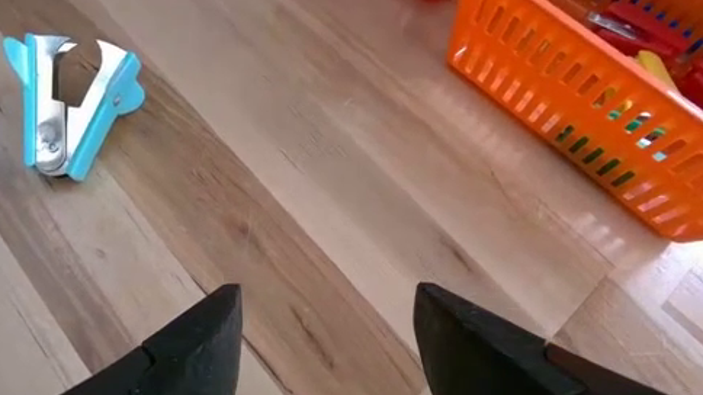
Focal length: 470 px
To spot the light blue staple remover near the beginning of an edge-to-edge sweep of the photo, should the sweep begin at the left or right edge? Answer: left
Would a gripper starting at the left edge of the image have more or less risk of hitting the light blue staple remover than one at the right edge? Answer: more
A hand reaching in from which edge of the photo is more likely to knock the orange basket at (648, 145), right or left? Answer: right
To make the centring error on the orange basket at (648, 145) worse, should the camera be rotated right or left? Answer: left
